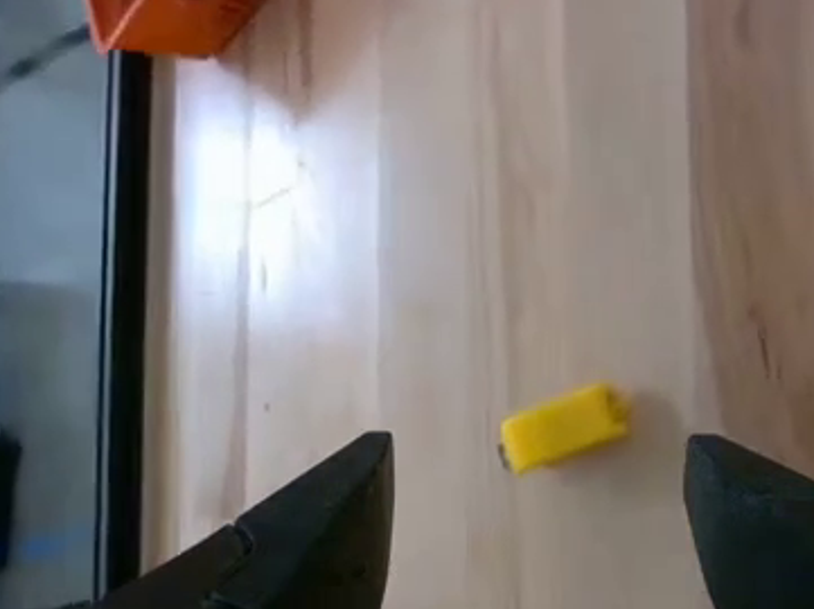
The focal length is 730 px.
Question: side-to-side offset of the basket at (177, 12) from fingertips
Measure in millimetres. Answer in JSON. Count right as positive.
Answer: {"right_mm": -152}

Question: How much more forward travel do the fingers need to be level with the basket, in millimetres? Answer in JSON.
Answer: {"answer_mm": 280}

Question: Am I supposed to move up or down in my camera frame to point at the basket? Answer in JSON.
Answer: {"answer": "up"}

